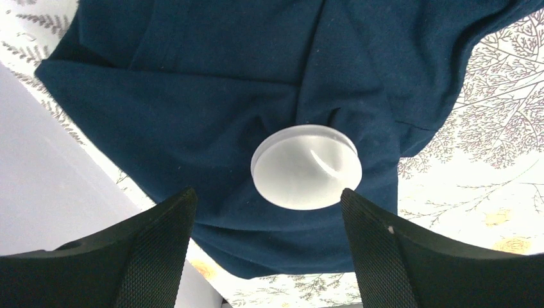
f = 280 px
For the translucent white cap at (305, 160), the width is 2.4 inches.
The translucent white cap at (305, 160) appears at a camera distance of 5.9 inches.
